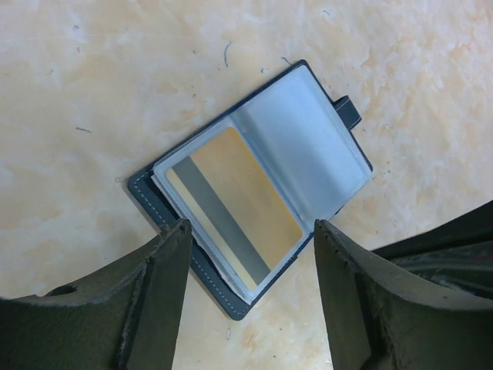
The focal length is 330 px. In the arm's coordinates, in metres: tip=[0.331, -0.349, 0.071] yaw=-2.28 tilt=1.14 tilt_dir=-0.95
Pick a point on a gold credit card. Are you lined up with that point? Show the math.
Gold credit card: at (239, 204)
Where the gripper would land if lowered straight down: (216, 234)
Offset right in the picture ≈ 0.014 m
Offset up in the picture ≈ 0.017 m
Picture right, in the arm's axes = (cos(yaw), sin(yaw)) = (cos(-2.28), sin(-2.28)) = (-0.651, -0.759)
Picture up, in the arm's axes = (-sin(yaw), cos(yaw)) = (0.759, -0.651)
Move = offset right × picture right + offset up × picture up = 0.014 × (-0.651, -0.759) + 0.017 × (0.759, -0.651) = (0.004, -0.022) m
New position = tip + move = (0.331, -0.349) + (0.004, -0.022) = (0.335, -0.371) m
Length of the move = √(0.004² + (-0.022)²) = 0.022 m
Lined up (within 0.02 m)? 0.022 ≥ 0.02, so no
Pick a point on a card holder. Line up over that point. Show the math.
Card holder: at (309, 146)
Where the gripper would land if lowered straight down: (216, 234)
Offset right in the picture ≈ 0.063 m
Offset up in the picture ≈ 0.059 m
Picture right, in the arm's axes = (cos(yaw), sin(yaw)) = (cos(-2.28), sin(-2.28)) = (-0.651, -0.759)
Picture up, in the arm's axes = (-sin(yaw), cos(yaw)) = (0.759, -0.651)
Move = offset right × picture right + offset up × picture up = 0.063 × (-0.651, -0.759) + 0.059 × (0.759, -0.651) = (0.004, -0.086) m
New position = tip + move = (0.331, -0.349) + (0.004, -0.086) = (0.335, -0.435) m
Length of the move = √(0.004² + (-0.086)²) = 0.086 m
Lined up before the move (within 0.02 m)? 0.086 ≥ 0.02, so no
